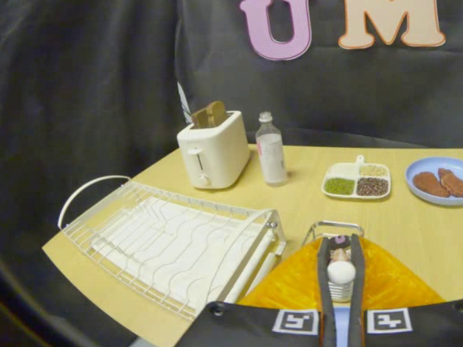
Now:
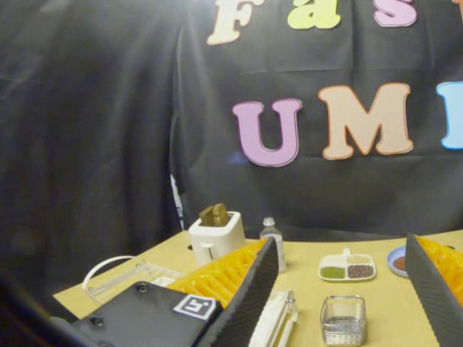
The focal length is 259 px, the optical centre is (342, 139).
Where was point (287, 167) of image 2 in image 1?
[299, 60]
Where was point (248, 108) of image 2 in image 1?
[255, 2]
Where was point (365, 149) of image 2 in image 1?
[388, 39]
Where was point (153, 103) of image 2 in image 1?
[154, 15]
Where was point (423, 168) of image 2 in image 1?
[457, 68]
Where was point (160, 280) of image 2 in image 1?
[147, 198]
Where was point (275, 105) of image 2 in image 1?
out of view
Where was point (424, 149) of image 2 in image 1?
[458, 45]
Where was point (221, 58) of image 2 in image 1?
out of view
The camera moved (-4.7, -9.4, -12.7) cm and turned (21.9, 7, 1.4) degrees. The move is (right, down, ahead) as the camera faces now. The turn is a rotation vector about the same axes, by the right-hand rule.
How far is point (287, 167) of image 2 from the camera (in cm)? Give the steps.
Same point in image 1: (299, 60)
Lens distortion: too large to triangulate
Depth by eye ≈ 106.3 cm
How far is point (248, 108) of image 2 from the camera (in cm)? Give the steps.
Same point in image 1: (255, 2)
Lens distortion: too large to triangulate
Depth by eye ≈ 108.0 cm
